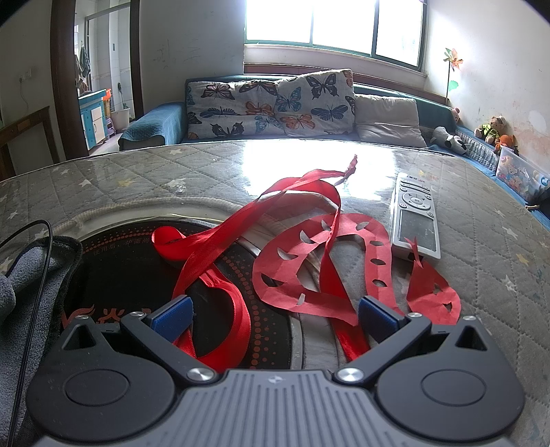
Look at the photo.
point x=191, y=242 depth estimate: 176 millimetres.
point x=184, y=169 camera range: 328 millimetres.
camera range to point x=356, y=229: 218 millimetres.
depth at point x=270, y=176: 309 millimetres.
